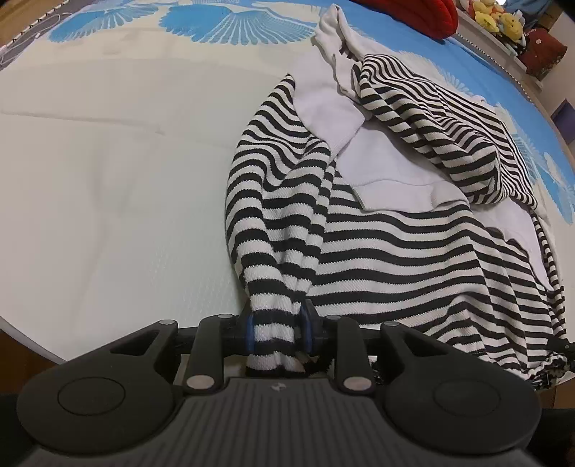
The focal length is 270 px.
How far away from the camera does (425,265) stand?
0.635 ft

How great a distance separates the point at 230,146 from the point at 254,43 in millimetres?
211

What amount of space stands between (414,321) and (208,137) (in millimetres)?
222

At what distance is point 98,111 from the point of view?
0.206 m

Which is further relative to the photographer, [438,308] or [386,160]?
[386,160]

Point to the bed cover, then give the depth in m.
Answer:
(107, 179), 0.181 m

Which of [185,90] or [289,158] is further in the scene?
[185,90]

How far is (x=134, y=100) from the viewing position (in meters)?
0.219

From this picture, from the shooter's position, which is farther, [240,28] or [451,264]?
[240,28]

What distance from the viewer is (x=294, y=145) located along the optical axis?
0.711 feet

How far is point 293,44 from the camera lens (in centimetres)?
31.9

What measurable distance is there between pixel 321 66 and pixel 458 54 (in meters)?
0.767

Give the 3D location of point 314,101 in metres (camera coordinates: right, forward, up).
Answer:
(0.033, 0.245, 0.141)

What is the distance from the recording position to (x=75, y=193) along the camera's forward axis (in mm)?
170

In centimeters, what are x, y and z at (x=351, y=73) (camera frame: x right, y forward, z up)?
(8.9, 28.4, 21.2)

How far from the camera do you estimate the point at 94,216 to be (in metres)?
0.168

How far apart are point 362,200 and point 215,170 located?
0.118 metres

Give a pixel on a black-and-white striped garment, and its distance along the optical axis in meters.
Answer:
(413,251), 0.198 meters

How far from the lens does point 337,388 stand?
2.30 inches
